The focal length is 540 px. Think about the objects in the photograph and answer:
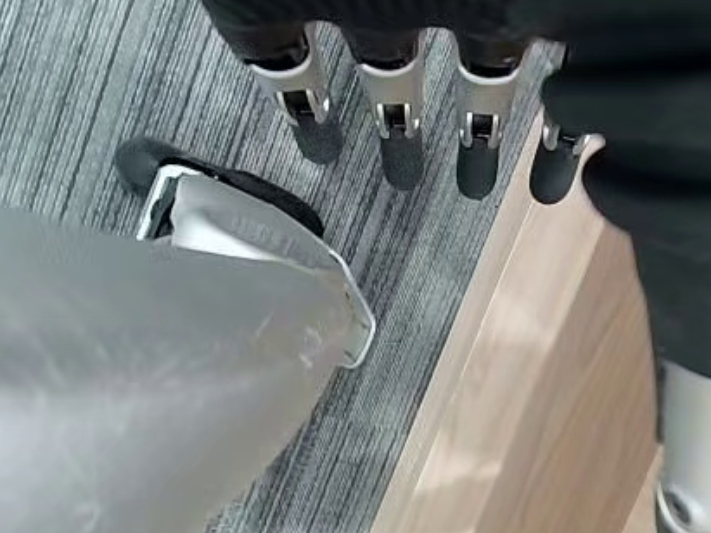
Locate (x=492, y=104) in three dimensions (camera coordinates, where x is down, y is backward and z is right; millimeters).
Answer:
(-46, -155, 39)

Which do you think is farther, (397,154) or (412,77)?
(397,154)

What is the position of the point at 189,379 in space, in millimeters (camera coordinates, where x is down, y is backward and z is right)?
(29, -141, -41)

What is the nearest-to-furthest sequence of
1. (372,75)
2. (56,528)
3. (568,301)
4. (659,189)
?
(659,189) → (56,528) → (372,75) → (568,301)

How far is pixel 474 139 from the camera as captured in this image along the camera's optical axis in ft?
0.556

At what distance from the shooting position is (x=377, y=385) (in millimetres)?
625

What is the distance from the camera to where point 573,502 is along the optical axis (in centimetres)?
63.1

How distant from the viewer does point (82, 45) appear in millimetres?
525

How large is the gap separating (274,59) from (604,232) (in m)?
0.538

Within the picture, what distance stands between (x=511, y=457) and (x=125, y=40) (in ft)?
1.876

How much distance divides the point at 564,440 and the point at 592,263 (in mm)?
220

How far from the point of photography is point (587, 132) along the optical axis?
2.38 inches

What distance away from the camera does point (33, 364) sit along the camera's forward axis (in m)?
0.115

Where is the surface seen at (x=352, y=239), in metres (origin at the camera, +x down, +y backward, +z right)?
(-0.029, -0.597, -0.003)

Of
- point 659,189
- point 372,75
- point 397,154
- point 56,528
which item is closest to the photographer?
point 659,189

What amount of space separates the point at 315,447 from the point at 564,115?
0.604m

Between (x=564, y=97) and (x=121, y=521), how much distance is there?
0.128 m

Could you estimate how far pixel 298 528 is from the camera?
62.8cm

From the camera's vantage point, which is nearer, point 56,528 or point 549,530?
point 56,528

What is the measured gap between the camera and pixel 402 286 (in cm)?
61.6

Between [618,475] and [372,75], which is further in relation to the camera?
[618,475]

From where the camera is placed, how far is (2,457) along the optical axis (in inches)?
4.20

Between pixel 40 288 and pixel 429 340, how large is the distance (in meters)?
0.533
